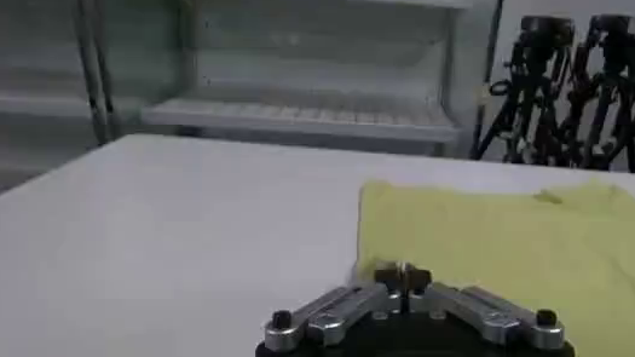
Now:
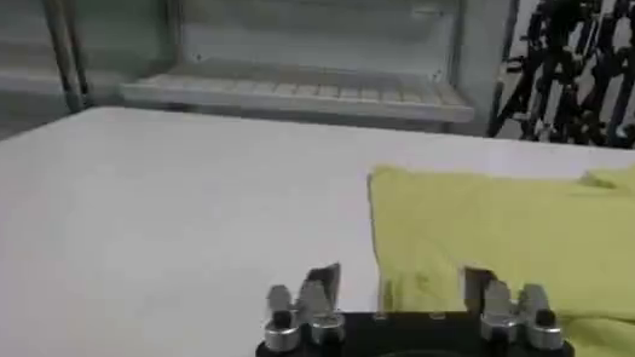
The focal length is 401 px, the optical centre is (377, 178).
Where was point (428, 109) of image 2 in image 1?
[419, 130]
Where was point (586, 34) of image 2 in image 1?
[559, 63]
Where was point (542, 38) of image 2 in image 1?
[524, 64]
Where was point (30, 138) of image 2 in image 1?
[82, 161]
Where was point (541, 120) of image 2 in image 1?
[523, 139]
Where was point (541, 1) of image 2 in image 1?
[522, 32]
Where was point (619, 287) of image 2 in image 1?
[548, 277]
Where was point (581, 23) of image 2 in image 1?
[556, 52]
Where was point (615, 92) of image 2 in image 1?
[590, 114]
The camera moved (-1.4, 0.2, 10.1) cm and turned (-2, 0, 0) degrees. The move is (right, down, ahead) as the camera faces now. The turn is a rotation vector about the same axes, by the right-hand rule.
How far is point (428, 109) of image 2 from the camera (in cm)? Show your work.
Same point in image 1: (419, 130)
Lens distortion: small
Without the rotation = (419, 130) rotated by (2, 0, 0) degrees = (419, 116)
Disparity in x = 419 - 428 = -9 px, too small to triangulate
Estimated depth ≈ 102.6 cm
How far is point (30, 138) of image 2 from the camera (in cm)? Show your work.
Same point in image 1: (82, 161)
Lens distortion: small
Without the rotation = (82, 161) rotated by (2, 0, 0) degrees = (81, 147)
Disparity in x = 81 - 30 = 51 px
Pixels from centre = 81 - 377 = -296 px
Depth = (focal length · move right - pixels from centre · move ahead) / disparity = (401 · (-1.4) - (-296) · 10.1) / 51 = (-561.4 - (-2989.6)) / 51 = 2428.2 / 51 = 47.6 cm
